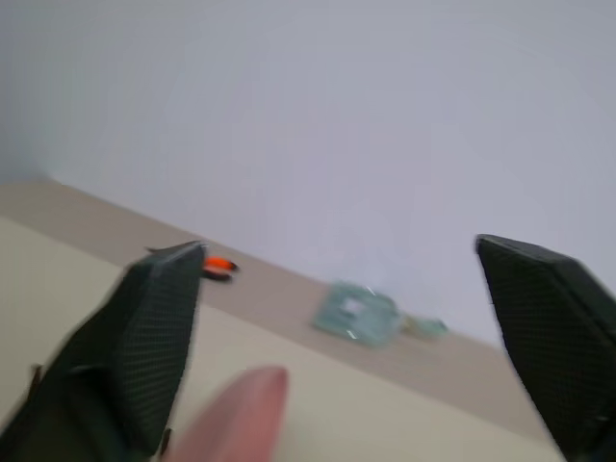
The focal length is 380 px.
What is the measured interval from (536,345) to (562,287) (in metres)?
0.013

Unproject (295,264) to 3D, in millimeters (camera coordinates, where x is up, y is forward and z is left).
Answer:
(-67, 751, 13)

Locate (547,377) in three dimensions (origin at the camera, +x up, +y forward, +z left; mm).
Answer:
(-28, 71, -46)

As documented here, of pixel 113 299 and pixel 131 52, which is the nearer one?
pixel 113 299

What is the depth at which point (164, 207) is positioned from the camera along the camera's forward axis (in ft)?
2.674

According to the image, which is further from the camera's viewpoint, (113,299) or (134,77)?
(134,77)

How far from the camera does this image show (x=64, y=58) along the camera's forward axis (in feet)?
2.618

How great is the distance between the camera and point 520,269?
79 mm

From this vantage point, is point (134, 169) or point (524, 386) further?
point (134, 169)

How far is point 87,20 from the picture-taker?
76.7 cm

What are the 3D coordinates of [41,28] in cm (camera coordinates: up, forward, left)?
(42.7, 79.6, 55.1)

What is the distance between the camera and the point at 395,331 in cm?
59.6

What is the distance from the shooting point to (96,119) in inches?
31.90

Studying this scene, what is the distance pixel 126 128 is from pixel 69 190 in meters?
0.223

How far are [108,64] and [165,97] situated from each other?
0.145 meters

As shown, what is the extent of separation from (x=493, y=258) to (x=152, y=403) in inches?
3.14

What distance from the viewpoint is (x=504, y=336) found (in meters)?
0.086

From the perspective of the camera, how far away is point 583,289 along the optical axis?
0.066 meters

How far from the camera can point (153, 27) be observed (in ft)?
2.424

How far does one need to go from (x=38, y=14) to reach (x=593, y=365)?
105.8 cm

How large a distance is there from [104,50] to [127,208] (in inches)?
12.92
